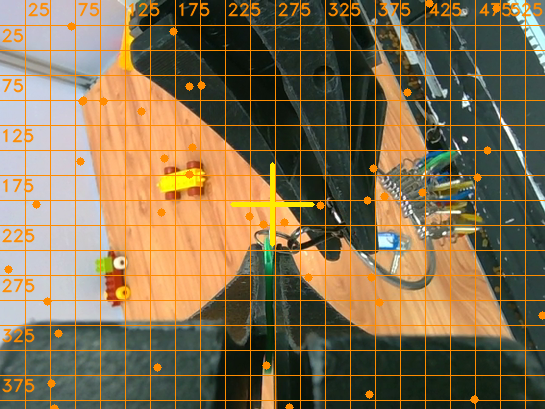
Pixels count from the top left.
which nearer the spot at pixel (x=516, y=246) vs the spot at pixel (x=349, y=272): The spot at pixel (x=516, y=246)
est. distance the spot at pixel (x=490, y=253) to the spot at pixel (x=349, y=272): 6.8 inches
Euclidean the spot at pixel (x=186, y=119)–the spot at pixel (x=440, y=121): 18.2 inches
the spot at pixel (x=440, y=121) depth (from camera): 17.6 inches
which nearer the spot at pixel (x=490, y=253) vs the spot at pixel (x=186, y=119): The spot at pixel (x=490, y=253)
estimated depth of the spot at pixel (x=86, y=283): 31.0 inches
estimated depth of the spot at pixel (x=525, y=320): 15.4 inches
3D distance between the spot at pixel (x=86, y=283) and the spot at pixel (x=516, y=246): 30.8 inches
